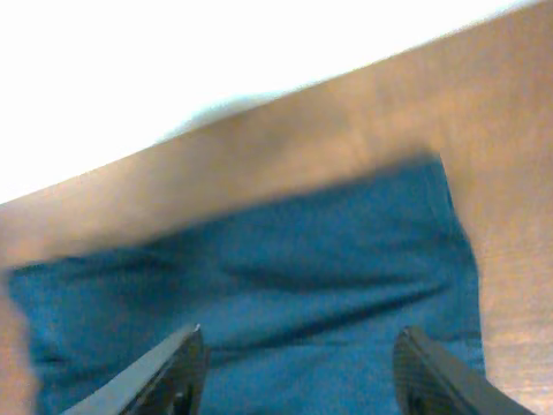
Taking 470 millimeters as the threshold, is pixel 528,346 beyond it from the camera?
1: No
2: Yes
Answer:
1
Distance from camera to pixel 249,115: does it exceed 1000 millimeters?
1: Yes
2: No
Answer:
2
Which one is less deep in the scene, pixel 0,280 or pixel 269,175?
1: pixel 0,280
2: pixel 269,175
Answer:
2
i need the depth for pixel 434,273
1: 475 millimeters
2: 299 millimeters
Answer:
2
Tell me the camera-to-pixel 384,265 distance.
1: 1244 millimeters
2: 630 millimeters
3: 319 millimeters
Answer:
3
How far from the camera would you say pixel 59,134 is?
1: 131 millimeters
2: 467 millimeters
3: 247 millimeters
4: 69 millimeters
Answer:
2
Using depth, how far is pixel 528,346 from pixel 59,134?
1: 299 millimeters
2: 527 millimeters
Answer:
2
